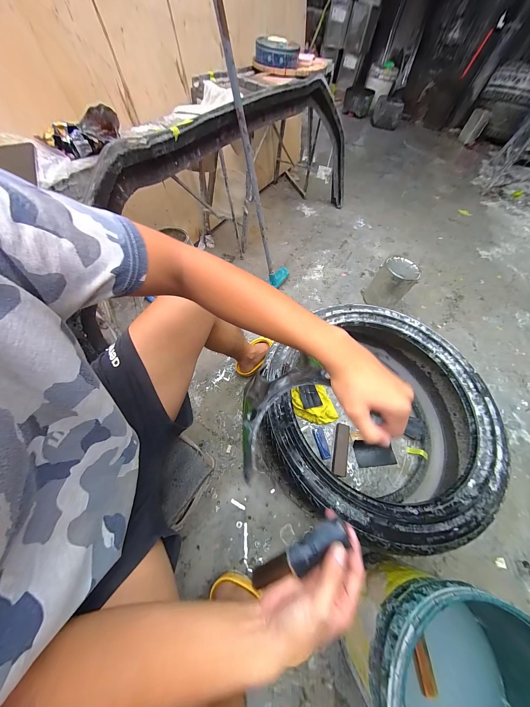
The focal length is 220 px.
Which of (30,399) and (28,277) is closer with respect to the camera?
(28,277)

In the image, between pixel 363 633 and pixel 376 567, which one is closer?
pixel 363 633

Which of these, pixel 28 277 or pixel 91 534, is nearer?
pixel 28 277

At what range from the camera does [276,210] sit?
1.514 metres

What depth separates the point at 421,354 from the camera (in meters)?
0.832

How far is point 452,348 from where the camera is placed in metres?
0.705

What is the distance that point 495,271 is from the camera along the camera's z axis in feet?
4.477

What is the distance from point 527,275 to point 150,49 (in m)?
2.175

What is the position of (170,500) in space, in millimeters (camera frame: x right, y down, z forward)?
(-202, 312, 473)

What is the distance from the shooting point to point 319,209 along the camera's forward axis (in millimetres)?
1541

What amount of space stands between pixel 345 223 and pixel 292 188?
53.6cm

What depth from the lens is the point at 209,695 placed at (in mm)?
208

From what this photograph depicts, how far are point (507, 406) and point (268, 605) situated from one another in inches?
46.14

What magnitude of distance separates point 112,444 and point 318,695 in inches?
29.64

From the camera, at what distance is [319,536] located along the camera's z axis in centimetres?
27.0

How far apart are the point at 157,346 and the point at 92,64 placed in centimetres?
84.6

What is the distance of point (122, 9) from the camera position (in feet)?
2.074

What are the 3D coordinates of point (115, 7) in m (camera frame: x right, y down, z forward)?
(-0.410, -0.948, 0.609)

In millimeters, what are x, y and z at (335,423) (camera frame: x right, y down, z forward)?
(256, 254, 807)

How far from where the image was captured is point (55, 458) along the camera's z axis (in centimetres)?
23.6

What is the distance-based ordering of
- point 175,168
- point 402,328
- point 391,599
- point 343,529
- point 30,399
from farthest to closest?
1. point 402,328
2. point 175,168
3. point 391,599
4. point 343,529
5. point 30,399

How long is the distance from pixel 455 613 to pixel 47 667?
2.594 feet

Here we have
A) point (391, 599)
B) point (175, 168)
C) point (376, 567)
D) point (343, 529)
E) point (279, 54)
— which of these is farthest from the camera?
point (279, 54)
